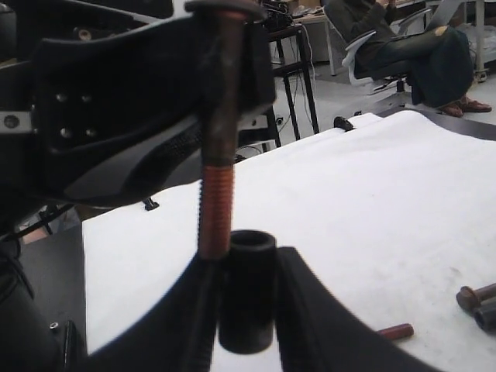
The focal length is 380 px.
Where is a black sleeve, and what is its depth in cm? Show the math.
Position in the image: (246, 291)
Opposite edges: (243, 354), (255, 230)
Span in the image = √((255 − 243)² + (354 − 230)²) = 125 px
Real span ≈ 3.5 cm
Distance from the camera = focal length × real span ÷ span in the image = 380 × 3.5 ÷ 125 = 10.6 cm
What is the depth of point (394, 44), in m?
2.410
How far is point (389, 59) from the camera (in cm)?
243.6
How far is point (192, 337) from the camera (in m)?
0.070
